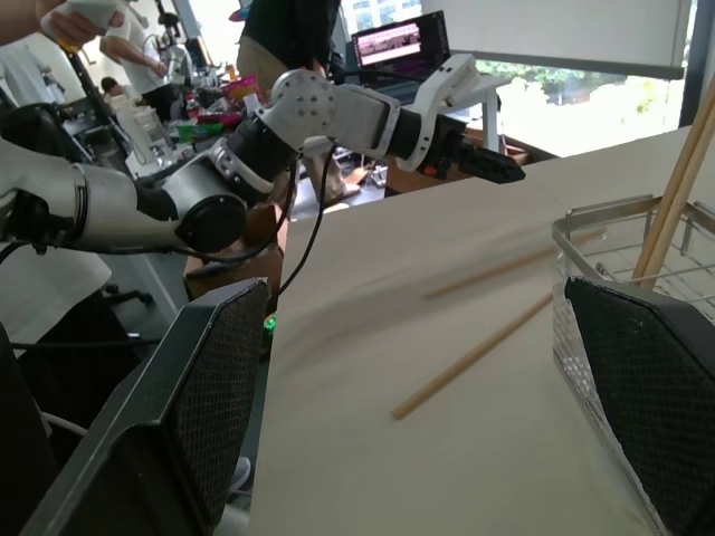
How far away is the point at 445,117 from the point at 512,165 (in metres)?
0.09

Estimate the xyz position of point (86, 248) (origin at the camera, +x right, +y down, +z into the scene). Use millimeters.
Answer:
(-211, -15, 348)

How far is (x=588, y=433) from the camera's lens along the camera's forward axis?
0.32 meters

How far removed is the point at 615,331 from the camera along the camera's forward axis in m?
0.08

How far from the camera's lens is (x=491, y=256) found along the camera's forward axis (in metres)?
0.53

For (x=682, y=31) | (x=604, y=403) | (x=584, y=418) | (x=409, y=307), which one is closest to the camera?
(x=604, y=403)

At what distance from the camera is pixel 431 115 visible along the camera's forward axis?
1.414 feet

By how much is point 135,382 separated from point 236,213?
36.4 centimetres

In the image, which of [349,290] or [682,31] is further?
[682,31]

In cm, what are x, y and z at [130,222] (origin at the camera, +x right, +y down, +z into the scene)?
(-18.2, -3.6, 35.9)

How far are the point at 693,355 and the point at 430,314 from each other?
1.351ft

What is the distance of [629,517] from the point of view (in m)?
0.27

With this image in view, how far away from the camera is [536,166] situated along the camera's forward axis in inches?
28.26

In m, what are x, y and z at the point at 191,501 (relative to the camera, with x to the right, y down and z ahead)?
(-0.023, 0.034, 0.064)

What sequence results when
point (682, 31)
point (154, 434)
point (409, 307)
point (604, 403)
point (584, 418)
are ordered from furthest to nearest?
point (682, 31) → point (409, 307) → point (584, 418) → point (604, 403) → point (154, 434)

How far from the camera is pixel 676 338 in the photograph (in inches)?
2.65

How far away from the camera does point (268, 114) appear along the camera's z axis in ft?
1.32

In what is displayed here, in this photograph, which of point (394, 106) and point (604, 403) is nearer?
point (604, 403)

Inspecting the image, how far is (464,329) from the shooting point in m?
0.44

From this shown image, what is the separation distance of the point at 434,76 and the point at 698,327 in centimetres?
43.1

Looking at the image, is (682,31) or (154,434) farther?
(682,31)

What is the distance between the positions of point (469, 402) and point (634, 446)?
0.31 metres

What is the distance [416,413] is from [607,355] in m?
0.30
